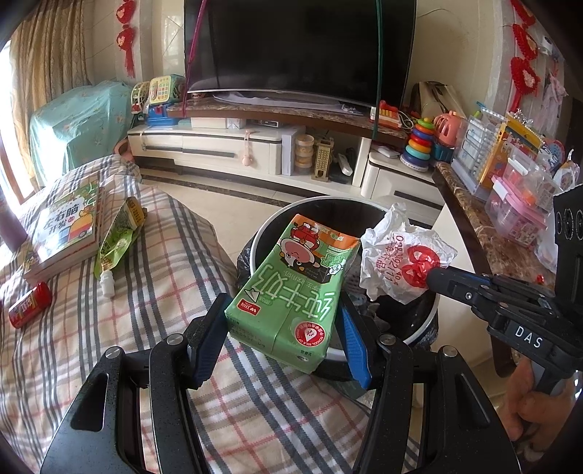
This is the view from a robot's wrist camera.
> How far does the plaid bedcover @ [262, 415] lie from the point of view of this shot?
1. 61 mm
2. 284 mm
3. 131 mm
3. 131 mm
> Determine the physical width of the green carton @ [282, 313].
1. 27 mm
2. 72 mm
3. 44 mm
3. 44 mm
> How far does the camera sit from the green carton @ [282, 313]?
1. 100 mm
2. 54 mm
1. 100 mm
